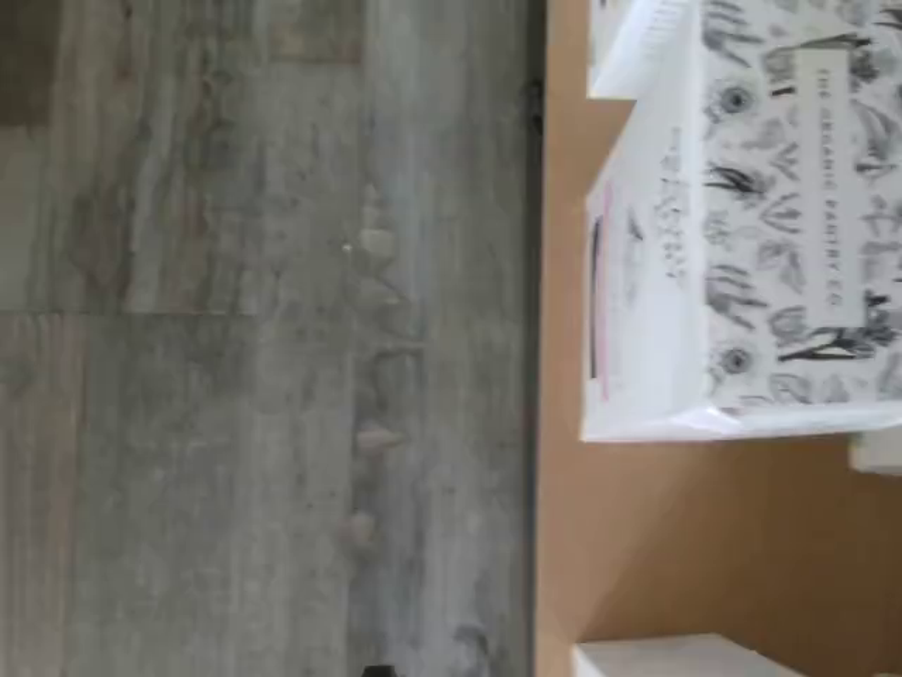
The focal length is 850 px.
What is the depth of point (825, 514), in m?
0.394
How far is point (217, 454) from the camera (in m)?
0.455
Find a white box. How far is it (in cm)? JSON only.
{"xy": [699, 655], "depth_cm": 33.7}
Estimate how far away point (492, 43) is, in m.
0.500
